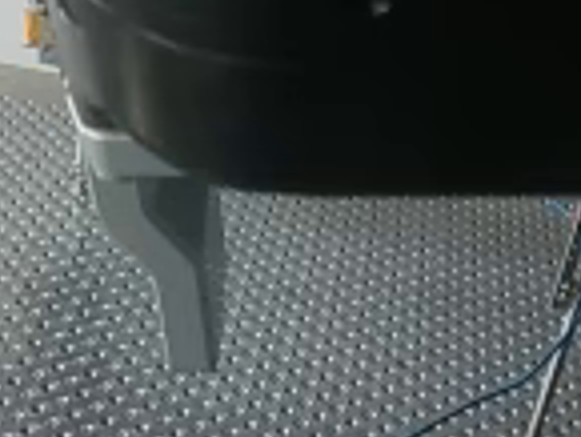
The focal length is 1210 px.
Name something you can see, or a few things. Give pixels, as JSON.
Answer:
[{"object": "post", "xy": [550, 366]}]

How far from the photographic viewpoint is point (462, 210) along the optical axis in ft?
3.216

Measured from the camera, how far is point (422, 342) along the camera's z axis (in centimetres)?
80.7

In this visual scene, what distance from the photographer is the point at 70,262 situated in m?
0.831

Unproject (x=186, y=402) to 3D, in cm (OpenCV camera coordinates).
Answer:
(-6.2, 10.9, 71.8)

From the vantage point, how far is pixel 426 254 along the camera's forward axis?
2.985 feet

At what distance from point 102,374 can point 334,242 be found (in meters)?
0.241

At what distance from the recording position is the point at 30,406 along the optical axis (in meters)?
0.695

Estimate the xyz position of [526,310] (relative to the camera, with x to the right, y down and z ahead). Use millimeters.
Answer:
(169, 66, 863)

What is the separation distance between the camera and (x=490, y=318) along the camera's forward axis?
0.845 metres

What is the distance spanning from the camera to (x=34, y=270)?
81.5 centimetres

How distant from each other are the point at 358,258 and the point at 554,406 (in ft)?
0.636

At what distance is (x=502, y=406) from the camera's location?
760 mm
